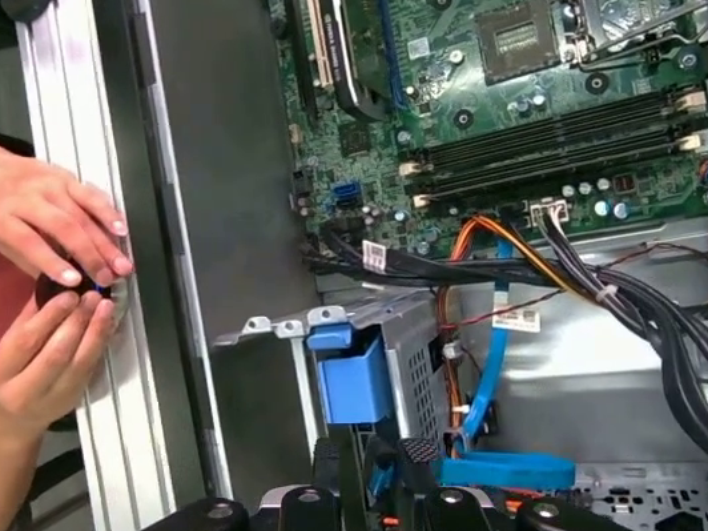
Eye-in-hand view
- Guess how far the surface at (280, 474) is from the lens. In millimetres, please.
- 297 millimetres
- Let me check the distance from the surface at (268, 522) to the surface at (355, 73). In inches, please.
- 9.1 inches
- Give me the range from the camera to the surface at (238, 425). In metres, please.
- 0.273 metres
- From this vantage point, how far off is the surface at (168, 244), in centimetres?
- 22.7 centimetres
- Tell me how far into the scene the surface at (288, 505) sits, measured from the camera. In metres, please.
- 0.110 metres
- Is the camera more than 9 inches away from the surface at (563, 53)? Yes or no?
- Yes
